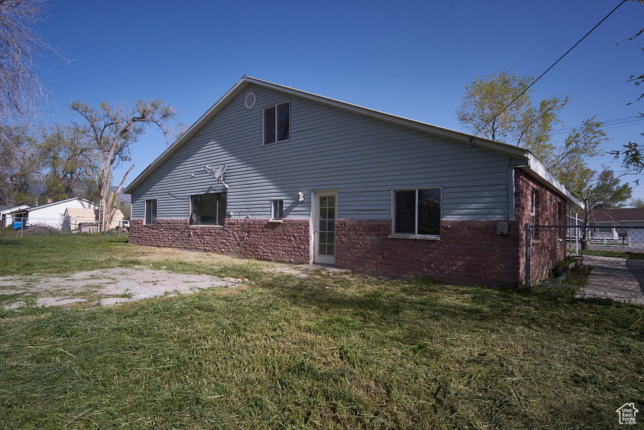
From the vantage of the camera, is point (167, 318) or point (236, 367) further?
point (167, 318)

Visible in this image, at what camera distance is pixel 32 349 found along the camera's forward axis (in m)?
3.20

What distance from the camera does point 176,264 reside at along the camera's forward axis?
9.42 m

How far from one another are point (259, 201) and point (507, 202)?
7350 millimetres

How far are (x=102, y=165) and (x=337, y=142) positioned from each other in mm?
36139

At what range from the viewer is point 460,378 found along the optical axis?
2816 mm

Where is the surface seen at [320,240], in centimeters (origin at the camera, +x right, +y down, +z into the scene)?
(-5, 76, 984)

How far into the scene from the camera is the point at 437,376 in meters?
2.84

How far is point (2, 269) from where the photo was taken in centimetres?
789

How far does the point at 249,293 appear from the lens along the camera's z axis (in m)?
5.92

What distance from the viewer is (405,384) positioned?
269 cm

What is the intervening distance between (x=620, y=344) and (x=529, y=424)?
2.40 meters

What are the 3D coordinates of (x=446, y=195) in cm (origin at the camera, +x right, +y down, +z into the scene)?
(274, -43, 735)

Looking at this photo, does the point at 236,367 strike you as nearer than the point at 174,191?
Yes

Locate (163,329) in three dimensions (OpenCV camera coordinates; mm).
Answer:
(-1829, 1323, 3850)

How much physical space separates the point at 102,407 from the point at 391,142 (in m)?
7.44

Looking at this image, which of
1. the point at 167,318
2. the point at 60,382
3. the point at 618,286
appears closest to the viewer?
the point at 60,382

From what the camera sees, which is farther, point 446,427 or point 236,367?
point 236,367

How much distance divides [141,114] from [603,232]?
166ft

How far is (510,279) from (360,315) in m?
3.69

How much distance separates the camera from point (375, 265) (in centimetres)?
845

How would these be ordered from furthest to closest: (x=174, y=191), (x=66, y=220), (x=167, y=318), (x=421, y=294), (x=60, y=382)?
(x=66, y=220) > (x=174, y=191) > (x=421, y=294) > (x=167, y=318) > (x=60, y=382)

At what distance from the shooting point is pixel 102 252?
12.7 metres
